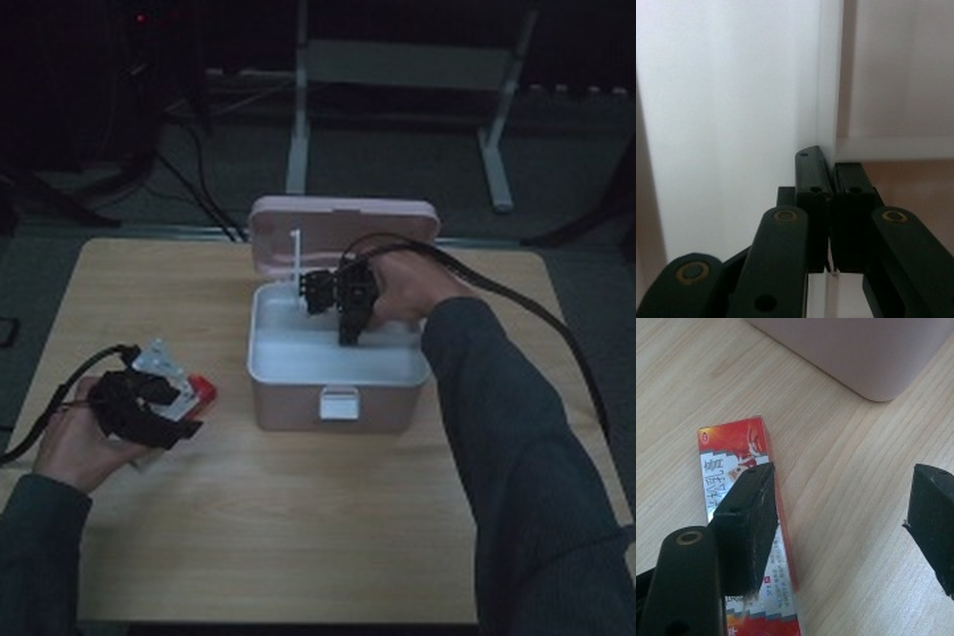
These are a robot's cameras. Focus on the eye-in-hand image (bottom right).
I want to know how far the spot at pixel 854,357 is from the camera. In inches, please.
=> 6.6 in
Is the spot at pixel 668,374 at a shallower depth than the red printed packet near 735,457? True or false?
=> False
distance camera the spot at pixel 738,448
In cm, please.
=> 17.5 cm
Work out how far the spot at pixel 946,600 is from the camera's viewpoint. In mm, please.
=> 159 mm
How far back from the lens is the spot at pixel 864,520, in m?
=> 0.178 m
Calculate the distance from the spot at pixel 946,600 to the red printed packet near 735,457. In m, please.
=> 0.148 m
